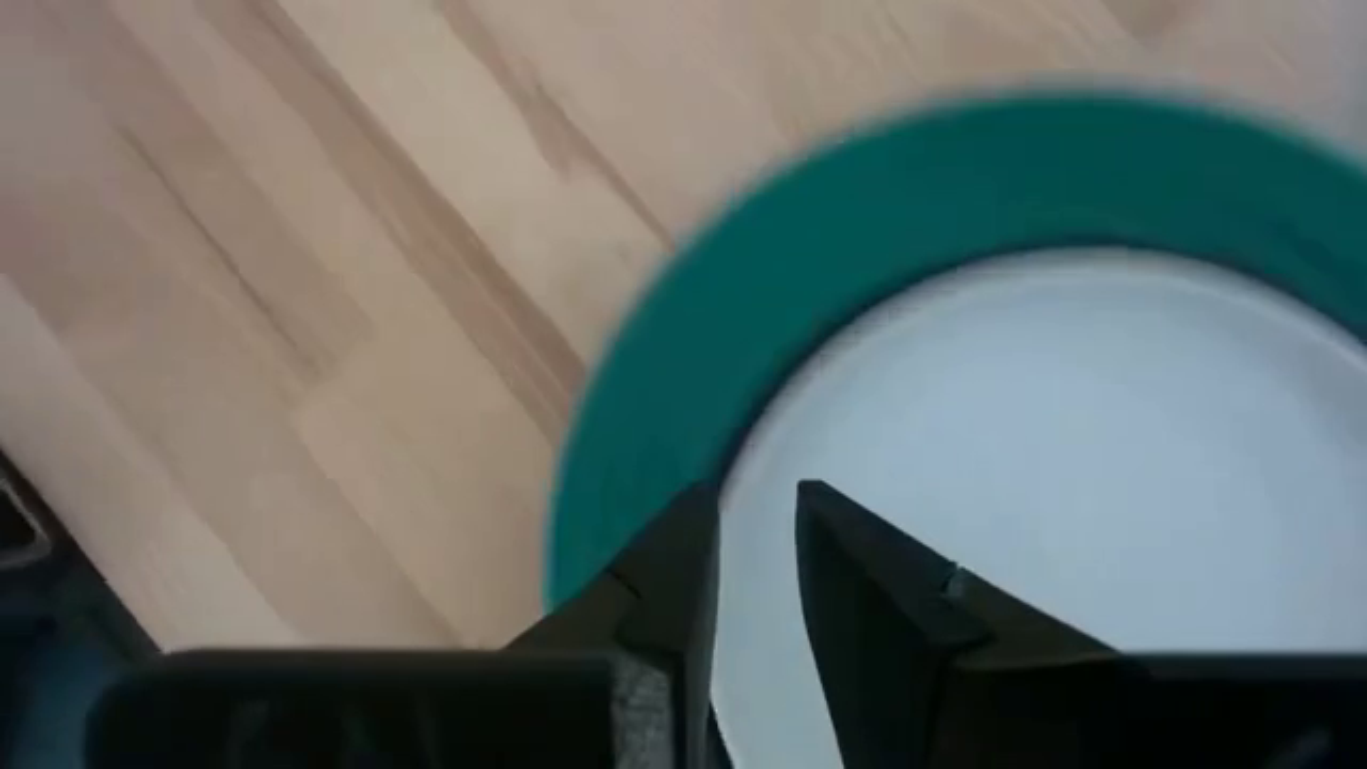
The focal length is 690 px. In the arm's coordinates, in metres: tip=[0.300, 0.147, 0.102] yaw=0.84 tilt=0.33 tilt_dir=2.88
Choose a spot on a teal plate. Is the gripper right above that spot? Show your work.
Teal plate: pixel (684, 385)
Spot straight below the gripper: (775, 432)
Offset right in the image ~ -0.025 m
Offset up in the image ~ 0.013 m
Image right, in the arm's axes = (cos(yaw), sin(yaw)) = (cos(0.84), sin(0.84)) = (0.667, 0.745)
Image up, in the arm's axes = (-sin(yaw), cos(yaw)) = (-0.745, 0.667)
Move = offset right * image right + offset up * image up = -0.025 * (0.667, 0.745) + 0.013 * (-0.745, 0.667) = (-0.026, -0.010) m
Target = tip + move = (0.300, 0.147) + (-0.026, -0.010) = (0.274, 0.137) m
Length of the move = sqrt((-0.026)**2 + (-0.010)**2) = 0.028 m
Lined up (within 0.02 m)? 0.028 >= 0.02, so no
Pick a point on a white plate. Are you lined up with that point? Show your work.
White plate: pixel (1069, 471)
Spot straight below the gripper: (775, 432)
Offset right in the image ~ 0.084 m
Offset up in the image ~ -0.011 m
Image right, in the arm's axes = (cos(yaw), sin(yaw)) = (cos(0.84), sin(0.84)) = (0.667, 0.745)
Image up, in the arm's axes = (-sin(yaw), cos(yaw)) = (-0.745, 0.667)
Move = offset right * image right + offset up * image up = 0.084 * (0.667, 0.745) + (-0.011) * (-0.745, 0.667) = (0.064, 0.055) m
Target = tip + move = (0.300, 0.147) + (0.064, 0.055) = (0.364, 0.202) m
Length of the move = sqrt(0.064**2 + 0.055**2) = 0.084 m
Lined up (within 0.02 m)? 0.084 >= 0.02, so no
